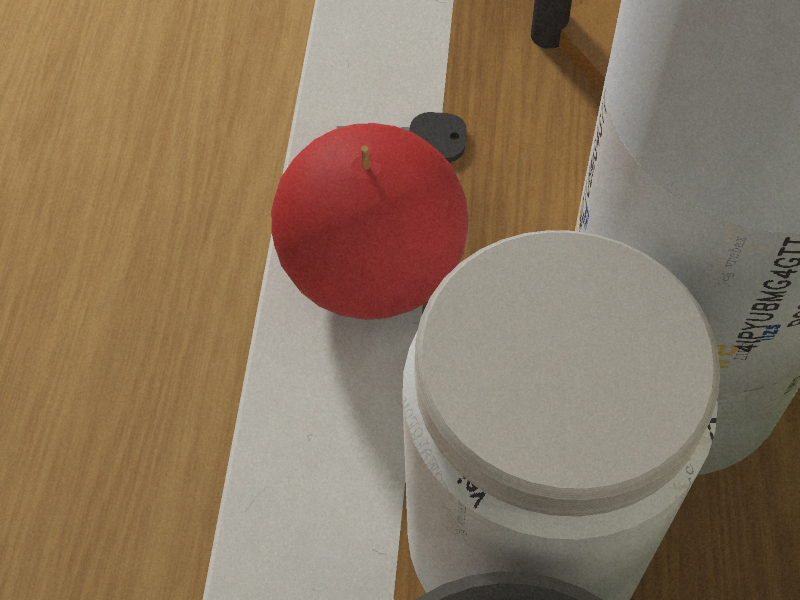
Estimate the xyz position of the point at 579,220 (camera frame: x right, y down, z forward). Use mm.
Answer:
(55, -25, 353)

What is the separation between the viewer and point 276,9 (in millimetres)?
1412

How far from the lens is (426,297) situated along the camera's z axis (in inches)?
16.46

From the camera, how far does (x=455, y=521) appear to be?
29.9cm

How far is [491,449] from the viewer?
27.0cm

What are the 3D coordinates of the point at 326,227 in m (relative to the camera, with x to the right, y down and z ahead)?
(-0.025, -0.025, 0.395)

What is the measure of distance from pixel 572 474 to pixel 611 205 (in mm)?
84

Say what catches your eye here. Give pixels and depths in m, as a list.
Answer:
- jar [554,413]: 0.274 m

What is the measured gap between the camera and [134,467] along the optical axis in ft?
3.628

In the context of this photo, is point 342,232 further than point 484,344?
Yes

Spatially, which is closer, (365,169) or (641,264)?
(641,264)

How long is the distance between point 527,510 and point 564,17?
0.288 meters

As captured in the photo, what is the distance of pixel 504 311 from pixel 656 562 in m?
0.150

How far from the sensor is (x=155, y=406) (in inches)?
44.83

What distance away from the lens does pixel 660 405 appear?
0.902ft

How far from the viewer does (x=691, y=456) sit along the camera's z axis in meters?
0.286

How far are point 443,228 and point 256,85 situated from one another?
0.991 metres

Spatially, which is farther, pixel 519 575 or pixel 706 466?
pixel 706 466
